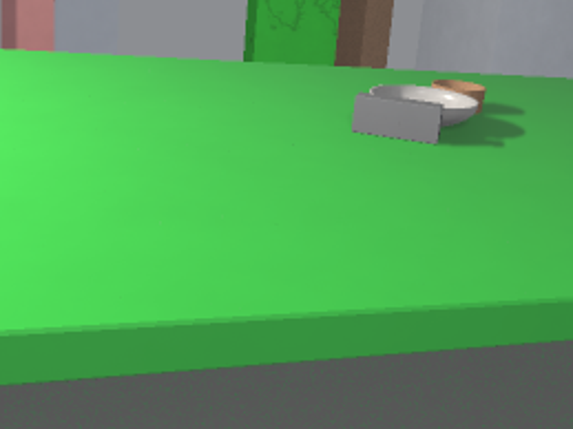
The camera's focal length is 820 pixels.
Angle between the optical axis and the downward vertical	70 deg
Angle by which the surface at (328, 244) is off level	0 deg
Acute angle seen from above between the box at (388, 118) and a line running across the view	16 deg
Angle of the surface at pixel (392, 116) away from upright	0 deg
